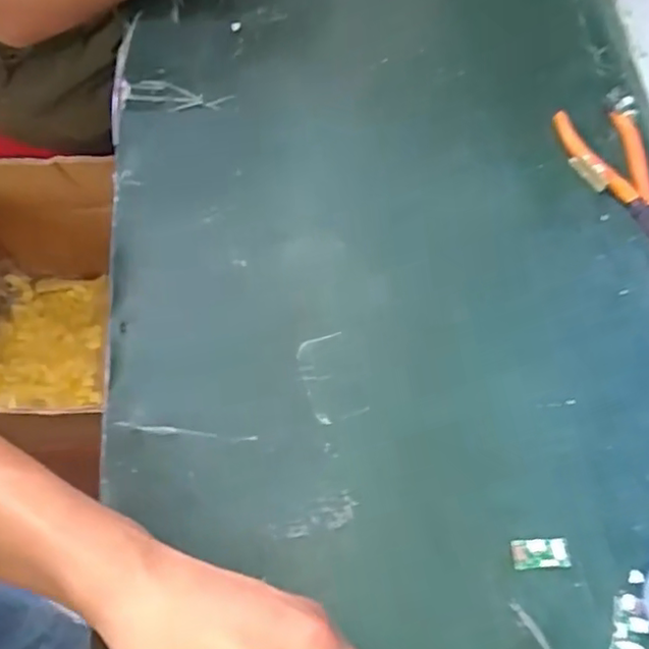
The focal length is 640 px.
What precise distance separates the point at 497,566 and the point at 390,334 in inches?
5.77

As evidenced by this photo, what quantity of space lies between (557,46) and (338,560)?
40.5 cm

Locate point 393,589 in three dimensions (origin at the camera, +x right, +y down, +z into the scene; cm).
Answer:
(3.7, 14.3, 34.3)

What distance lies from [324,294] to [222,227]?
0.274 ft

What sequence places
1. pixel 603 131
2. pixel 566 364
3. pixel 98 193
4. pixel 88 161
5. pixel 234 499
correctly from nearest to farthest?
pixel 234 499 → pixel 566 364 → pixel 603 131 → pixel 88 161 → pixel 98 193

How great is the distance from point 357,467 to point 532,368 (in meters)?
0.13

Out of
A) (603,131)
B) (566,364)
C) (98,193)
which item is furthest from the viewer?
(98,193)

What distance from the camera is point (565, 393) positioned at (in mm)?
394

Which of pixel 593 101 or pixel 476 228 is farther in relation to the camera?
pixel 593 101

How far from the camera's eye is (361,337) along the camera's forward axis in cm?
40.0

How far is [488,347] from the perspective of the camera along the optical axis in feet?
1.32

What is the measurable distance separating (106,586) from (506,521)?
0.711ft

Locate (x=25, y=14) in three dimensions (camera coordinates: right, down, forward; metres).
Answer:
(-0.222, -0.230, 0.474)

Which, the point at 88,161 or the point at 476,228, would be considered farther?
the point at 88,161

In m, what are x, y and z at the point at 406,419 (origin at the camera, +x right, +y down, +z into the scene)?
(0.049, 0.057, 0.381)

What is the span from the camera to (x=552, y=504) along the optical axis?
364 millimetres

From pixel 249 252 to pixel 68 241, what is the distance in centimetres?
63.1

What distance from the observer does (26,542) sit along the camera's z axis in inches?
10.42

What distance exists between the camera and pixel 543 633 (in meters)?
0.34

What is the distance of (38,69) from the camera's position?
67.1cm

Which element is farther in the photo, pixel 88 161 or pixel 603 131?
pixel 88 161

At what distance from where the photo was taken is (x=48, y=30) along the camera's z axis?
1.604 feet

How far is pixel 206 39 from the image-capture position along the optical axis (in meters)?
0.47
